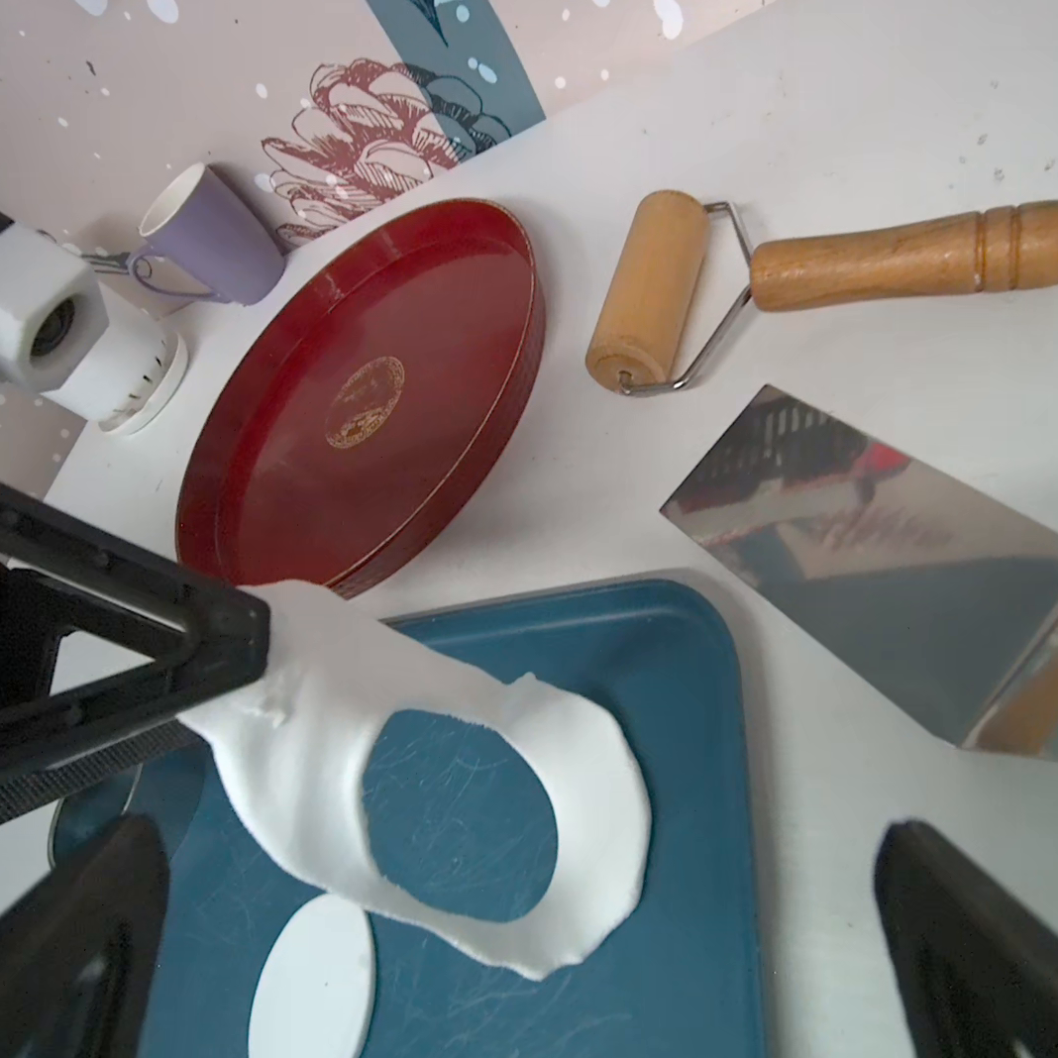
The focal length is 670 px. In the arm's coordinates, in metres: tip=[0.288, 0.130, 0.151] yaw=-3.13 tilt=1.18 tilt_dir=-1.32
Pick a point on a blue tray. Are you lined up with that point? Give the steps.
Blue tray: at (661, 1007)
Spot straight below the gripper: (791, 944)
Error right in the image ≈ -0.040 m
Error up in the image ≈ -0.014 m
Image right, in the arm's axes = (cos(yaw), sin(yaw)) = (cos(-3.13), sin(-3.13)) = (-1.000, -0.012)
Image up, in the arm's axes = (-sin(yaw), cos(yaw)) = (0.012, -1.000)
Move = error right × image right + error up × image up = -0.040 × (-1.000, -0.012) + (-0.014) × (0.012, -1.000) = (0.040, 0.014) m
Goal = tip + move = (0.288, 0.130) + (0.040, 0.014) = (0.328, 0.144) m
Distance to move = √(0.040² + 0.014²) = 0.042 m
Lined up (within 0.02 m)? 0.042 ≥ 0.02, so no
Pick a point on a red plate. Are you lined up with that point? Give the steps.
Red plate: at (370, 404)
Spot straight below the gripper: (791, 944)
Error right in the image ≈ -0.218 m
Error up in the image ≈ 0.290 m
Image right, in the arm's axes = (cos(yaw), sin(yaw)) = (cos(-3.13), sin(-3.13)) = (-1.000, -0.012)
Image up, in the arm's axes = (-sin(yaw), cos(yaw)) = (0.012, -1.000)
Move = error right × image right + error up × image up = -0.218 × (-1.000, -0.012) + 0.290 × (0.012, -1.000) = (0.221, -0.287) m
Goal = tip + move = (0.288, 0.130) + (0.221, -0.287) = (0.509, -0.157) m
Distance to move = √(0.221² + (-0.287)²) = 0.362 m
Lined up (within 0.02 m)? 0.362 ≥ 0.02, so no
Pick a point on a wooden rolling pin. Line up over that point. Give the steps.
Wooden rolling pin: at (1011, 248)
Spot straight below the gripper: (791, 944)
Error right in the image ≈ 0.123 m
Error up in the image ≈ 0.190 m
Image right, in the arm's axes = (cos(yaw), sin(yaw)) = (cos(-3.13), sin(-3.13)) = (-1.000, -0.012)
Image up, in the arm's axes = (-sin(yaw), cos(yaw)) = (0.012, -1.000)
Move = error right × image right + error up × image up = 0.123 × (-1.000, -0.012) + 0.190 × (0.012, -1.000) = (-0.121, -0.191) m
Goal = tip + move = (0.288, 0.130) + (-0.121, -0.191) = (0.167, -0.061) m
Distance to move = √((-0.121)² + (-0.191)²) = 0.226 m
Lined up already (within 0.02 m)? 0.226 ≥ 0.02, so no
